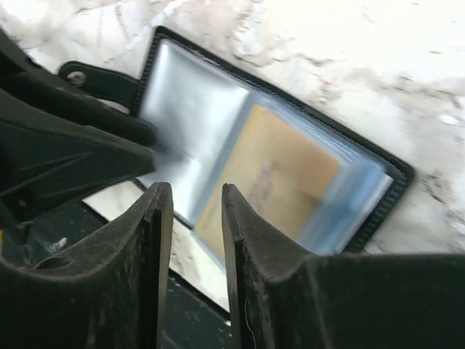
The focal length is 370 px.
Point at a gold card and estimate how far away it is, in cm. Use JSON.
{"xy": [280, 168], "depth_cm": 18.1}
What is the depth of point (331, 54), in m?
0.172
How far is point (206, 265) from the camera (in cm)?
23.3
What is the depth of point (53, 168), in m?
0.189
